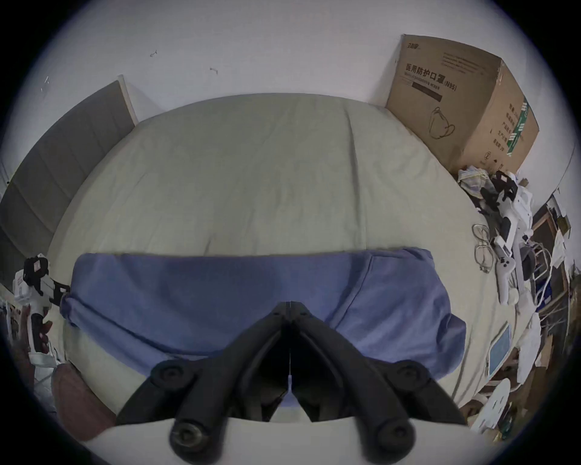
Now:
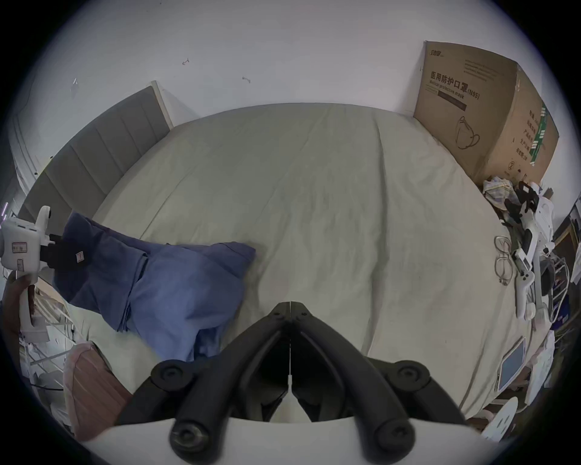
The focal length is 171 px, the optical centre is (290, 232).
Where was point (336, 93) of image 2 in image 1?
[306, 83]
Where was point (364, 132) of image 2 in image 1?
[334, 121]
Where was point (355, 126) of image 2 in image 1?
[324, 116]
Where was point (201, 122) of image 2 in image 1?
[166, 116]
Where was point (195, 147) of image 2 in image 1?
[157, 142]
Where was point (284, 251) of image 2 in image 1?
[249, 248]
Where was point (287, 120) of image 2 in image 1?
[253, 110]
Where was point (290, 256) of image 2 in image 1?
[255, 253]
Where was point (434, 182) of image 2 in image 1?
[407, 170]
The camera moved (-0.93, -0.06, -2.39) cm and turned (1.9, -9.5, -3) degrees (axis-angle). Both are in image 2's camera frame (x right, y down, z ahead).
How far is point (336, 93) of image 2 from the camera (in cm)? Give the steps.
Match in image 1: (306, 83)
Lens distortion: too large to triangulate
Estimated depth: about 66.6 cm
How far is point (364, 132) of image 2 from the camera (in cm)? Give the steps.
Match in image 1: (334, 121)
Lens distortion: too large to triangulate
Estimated depth: about 47.1 cm
